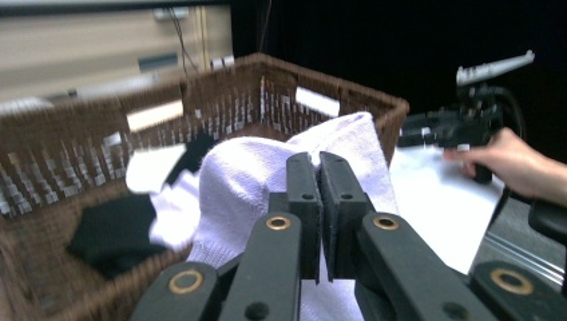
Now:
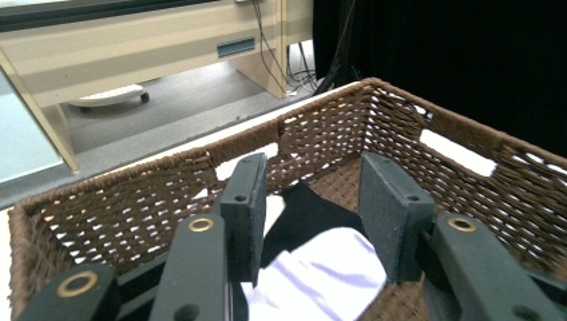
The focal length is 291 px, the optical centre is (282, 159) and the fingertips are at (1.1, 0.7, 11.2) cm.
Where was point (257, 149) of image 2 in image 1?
[163, 102]
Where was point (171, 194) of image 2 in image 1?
[87, 137]
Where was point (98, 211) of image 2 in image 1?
[16, 146]
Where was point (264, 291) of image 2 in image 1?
[170, 200]
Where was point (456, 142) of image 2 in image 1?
[316, 92]
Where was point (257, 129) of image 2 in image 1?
[161, 85]
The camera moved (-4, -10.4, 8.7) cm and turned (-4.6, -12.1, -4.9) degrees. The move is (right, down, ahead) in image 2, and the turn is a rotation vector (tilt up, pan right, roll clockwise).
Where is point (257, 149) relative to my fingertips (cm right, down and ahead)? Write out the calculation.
In image 1: (163, 102)
Lens distortion: small
With the camera's turn undone = (163, 102) rotated by (4.6, 12.1, 4.9) degrees = (234, 74)
Shift in y = 74 - 149 = -75 px
Pixels from centre = 74 - 159 = -85 px
Depth = (focal length * move down - pixels from centre * move ahead) / shift = (291 * (-10.4) - (-85) * 8.7) / (-75) = (-3026.4 - (-739.5)) / (-75) = -2286.9 / (-75) = 30.5 cm
Right of the camera = (x - centre x) * depth / focal length = (257 - 282) * 30.5 / 291 = -2.6 cm
Down from the camera = (y - centre y) * depth / focal length = (149 - 159) * 30.5 / 291 = -1.0 cm
From the fingertips = (right, down, depth) - fingertips = (-2.6, -1.0, 30.5) - (1.1, 0.7, 11.2) = (-3.7, -1.7, 19.3) cm
Between the fingers? no
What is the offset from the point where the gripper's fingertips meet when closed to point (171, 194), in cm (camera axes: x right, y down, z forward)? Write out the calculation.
In image 1: (87, 137)
Lens distortion: small
With the camera's turn undone = (87, 137) rotated by (4.6, 12.1, 4.9) degrees = (168, 104)
Shift in y = 104 - 194 = -90 px
Pixels from centre = 104 - 159 = -55 px
Depth = (focal length * move down - pixels from centre * move ahead) / shift = (291 * (-10.4) - (-55) * 8.7) / (-90) = (-3026.4 - (-478.5)) / (-90) = -2547.9 / (-90) = 28.3 cm
Right of the camera = (x - centre x) * depth / focal length = (171 - 282) * 28.3 / 291 = -10.8 cm
Down from the camera = (y - centre y) * depth / focal length = (194 - 159) * 28.3 / 291 = 3.4 cm
From the fingertips = (right, down, depth) - fingertips = (-10.8, 3.4, 28.3) - (1.1, 0.7, 11.2) = (-11.9, 2.7, 17.1) cm
Between the fingers? no
